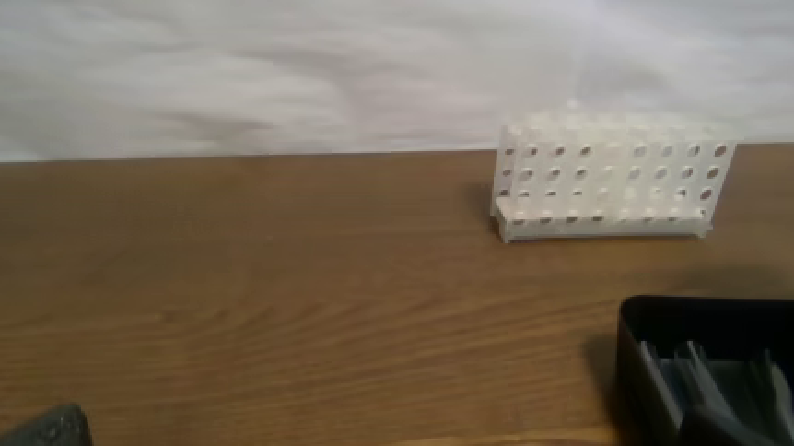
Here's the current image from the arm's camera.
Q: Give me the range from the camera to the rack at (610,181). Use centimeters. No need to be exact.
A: Depth: 48 centimeters.
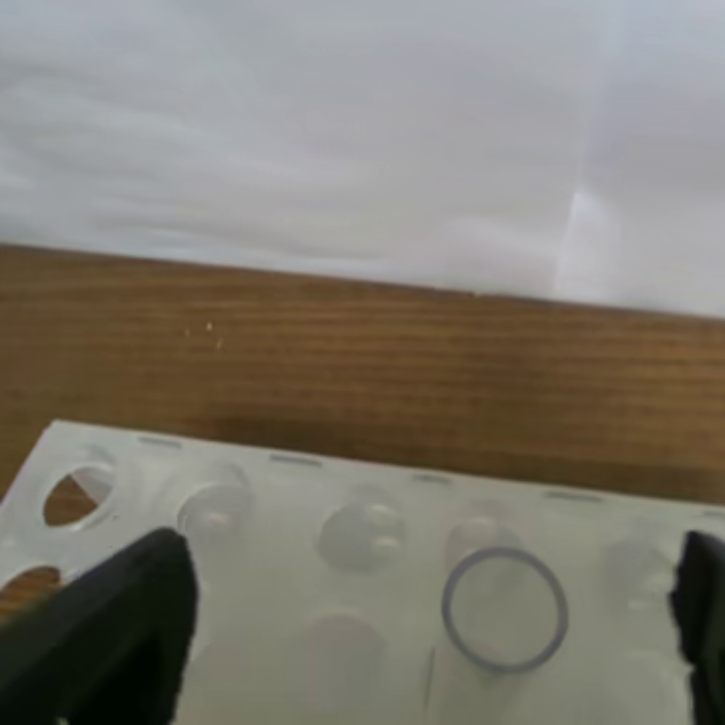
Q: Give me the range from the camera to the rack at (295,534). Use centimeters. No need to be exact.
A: Depth: 13 centimeters.
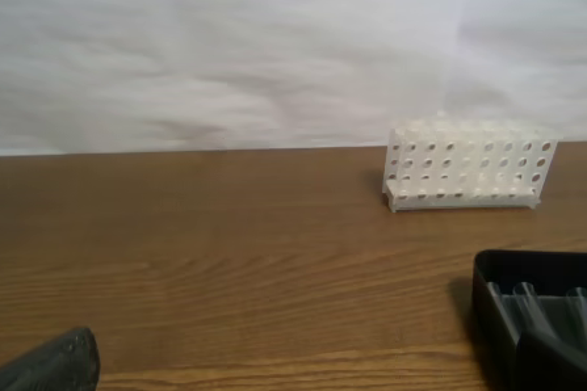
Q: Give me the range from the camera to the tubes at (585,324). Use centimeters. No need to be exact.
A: Depth: 34 centimeters.
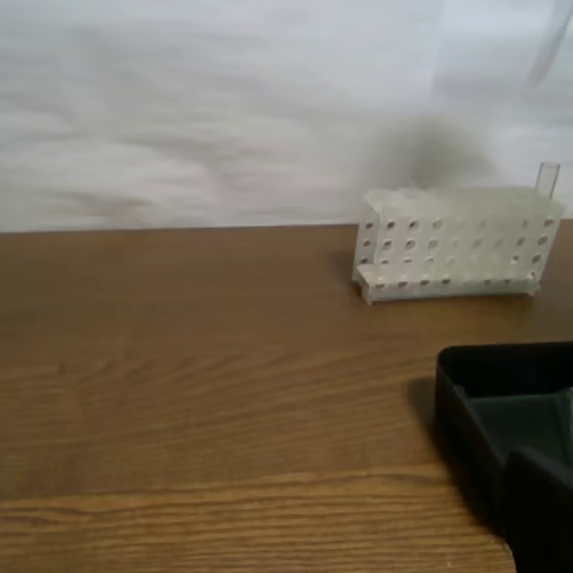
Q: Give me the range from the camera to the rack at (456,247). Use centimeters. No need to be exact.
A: Depth: 48 centimeters.
